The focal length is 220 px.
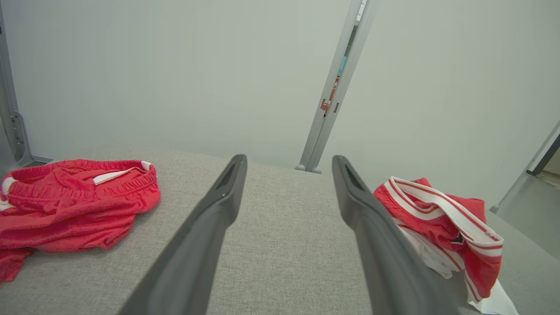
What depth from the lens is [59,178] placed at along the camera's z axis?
0.24 meters

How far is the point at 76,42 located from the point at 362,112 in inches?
35.60

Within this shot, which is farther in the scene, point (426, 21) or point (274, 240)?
point (426, 21)

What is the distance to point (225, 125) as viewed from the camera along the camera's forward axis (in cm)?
72.8

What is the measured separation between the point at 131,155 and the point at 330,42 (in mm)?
604

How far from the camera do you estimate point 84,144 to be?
709 millimetres

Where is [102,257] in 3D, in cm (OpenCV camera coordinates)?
(-18.4, 11.2, 21.4)

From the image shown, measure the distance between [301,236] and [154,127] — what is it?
2.088 ft

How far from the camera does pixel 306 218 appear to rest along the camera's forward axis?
1.116 feet

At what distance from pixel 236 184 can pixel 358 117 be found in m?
0.75

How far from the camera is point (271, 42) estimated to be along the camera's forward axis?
634 mm

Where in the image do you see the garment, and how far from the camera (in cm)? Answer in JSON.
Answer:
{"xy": [442, 222], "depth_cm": 26.7}

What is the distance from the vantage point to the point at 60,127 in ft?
2.23

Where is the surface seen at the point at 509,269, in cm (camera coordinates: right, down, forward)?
(40.8, 21.2, 35.0)

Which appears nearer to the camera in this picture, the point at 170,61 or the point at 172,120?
the point at 170,61

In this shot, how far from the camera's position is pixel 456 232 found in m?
0.27

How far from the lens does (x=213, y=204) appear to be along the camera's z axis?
0.247ft

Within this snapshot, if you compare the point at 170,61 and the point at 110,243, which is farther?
the point at 170,61
